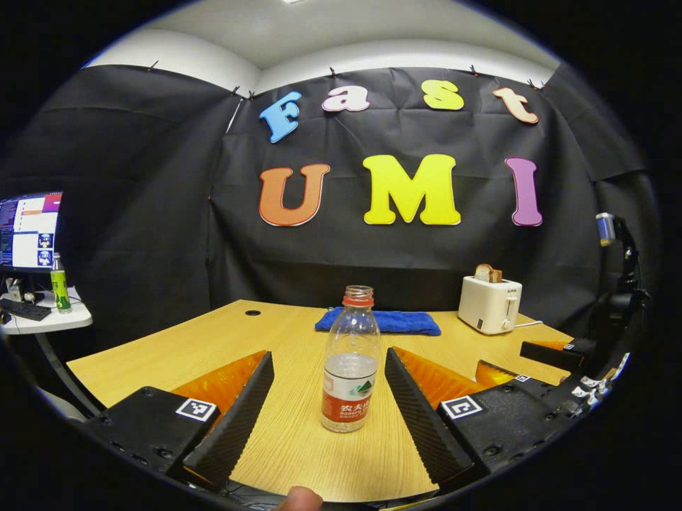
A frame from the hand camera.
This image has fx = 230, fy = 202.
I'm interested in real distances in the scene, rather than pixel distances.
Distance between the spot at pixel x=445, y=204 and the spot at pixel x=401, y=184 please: 6.7 inches
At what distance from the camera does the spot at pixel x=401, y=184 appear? 28.2 inches
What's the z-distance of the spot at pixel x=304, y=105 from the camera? 33.1 inches
